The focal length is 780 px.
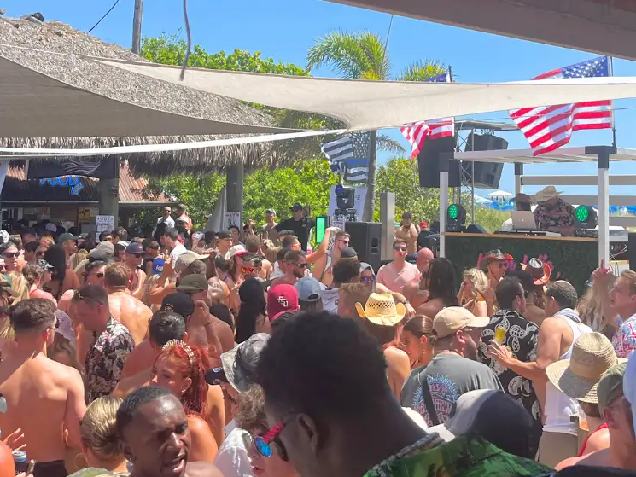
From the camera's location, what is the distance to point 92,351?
4475 mm

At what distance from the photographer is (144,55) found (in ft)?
86.8

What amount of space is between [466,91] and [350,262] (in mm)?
1723

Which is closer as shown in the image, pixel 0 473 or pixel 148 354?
pixel 0 473

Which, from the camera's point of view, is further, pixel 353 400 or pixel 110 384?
pixel 110 384

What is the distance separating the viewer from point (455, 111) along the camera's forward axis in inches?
246

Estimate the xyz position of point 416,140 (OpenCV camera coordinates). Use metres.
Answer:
(1.83, -1.83, 14.41)

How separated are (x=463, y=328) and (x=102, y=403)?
6.49 ft

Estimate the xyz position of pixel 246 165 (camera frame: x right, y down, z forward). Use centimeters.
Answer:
(-148, -151, 1624)

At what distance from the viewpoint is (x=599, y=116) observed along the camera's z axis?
33.3 feet

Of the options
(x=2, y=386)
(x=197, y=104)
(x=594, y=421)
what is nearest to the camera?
(x=594, y=421)

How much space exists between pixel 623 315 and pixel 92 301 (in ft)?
10.2

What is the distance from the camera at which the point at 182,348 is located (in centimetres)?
332

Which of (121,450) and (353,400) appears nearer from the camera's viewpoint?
(353,400)

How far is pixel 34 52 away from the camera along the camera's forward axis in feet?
21.6

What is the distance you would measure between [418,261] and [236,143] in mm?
2578

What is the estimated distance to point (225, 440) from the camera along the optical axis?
2.85 metres

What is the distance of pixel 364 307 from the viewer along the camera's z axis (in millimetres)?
4619

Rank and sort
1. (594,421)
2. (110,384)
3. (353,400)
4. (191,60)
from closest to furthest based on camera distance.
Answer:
(353,400) < (594,421) < (110,384) < (191,60)

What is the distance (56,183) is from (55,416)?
1759cm

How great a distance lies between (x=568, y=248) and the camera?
1044 centimetres

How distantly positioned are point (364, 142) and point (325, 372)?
15184 millimetres

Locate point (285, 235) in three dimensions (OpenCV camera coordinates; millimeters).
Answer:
(-333, -38, 8174)
